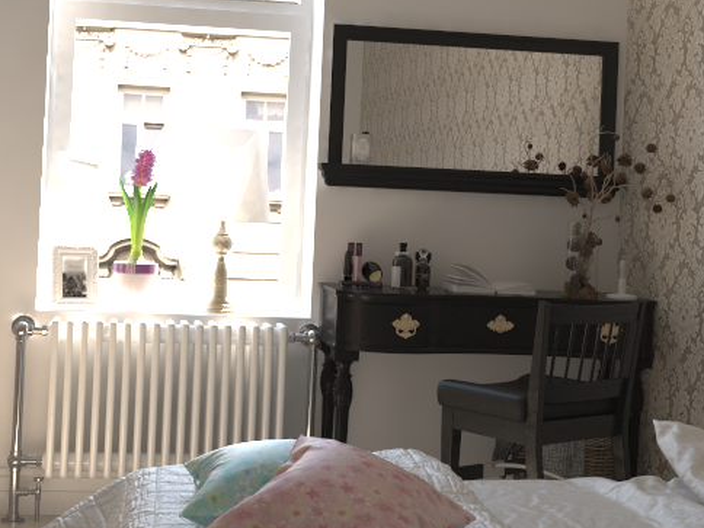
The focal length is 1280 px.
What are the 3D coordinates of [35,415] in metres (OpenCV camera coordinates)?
(-1.08, 0.51, 4.37)

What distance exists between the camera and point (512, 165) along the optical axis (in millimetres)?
4638

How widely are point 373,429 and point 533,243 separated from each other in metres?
0.88

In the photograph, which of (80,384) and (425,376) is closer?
(80,384)

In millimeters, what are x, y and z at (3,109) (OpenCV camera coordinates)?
(-1184, -523, 4293)

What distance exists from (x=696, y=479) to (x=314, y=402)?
5.99 ft

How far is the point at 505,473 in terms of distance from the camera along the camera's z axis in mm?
4081

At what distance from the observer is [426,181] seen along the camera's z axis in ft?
14.9

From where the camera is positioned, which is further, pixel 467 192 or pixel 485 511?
pixel 467 192

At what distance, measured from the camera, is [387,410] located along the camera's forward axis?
4610 millimetres

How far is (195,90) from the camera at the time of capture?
466 cm

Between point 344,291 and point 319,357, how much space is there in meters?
0.44

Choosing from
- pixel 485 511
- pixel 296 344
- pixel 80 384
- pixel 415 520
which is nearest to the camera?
pixel 415 520

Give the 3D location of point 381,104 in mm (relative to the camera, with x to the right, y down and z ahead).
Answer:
(105, -568, 4533)

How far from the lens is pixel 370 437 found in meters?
4.60

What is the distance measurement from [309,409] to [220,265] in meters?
0.59

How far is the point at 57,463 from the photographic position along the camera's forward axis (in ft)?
14.0

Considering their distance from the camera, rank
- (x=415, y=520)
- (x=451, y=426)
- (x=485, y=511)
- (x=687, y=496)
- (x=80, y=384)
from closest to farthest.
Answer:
(x=415, y=520) → (x=485, y=511) → (x=687, y=496) → (x=451, y=426) → (x=80, y=384)

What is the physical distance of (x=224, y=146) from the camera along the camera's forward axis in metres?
4.39

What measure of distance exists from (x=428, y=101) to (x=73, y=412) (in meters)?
1.65

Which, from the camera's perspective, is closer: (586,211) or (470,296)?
(470,296)

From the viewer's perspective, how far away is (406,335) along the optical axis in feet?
13.7

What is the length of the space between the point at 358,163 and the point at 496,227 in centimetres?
57
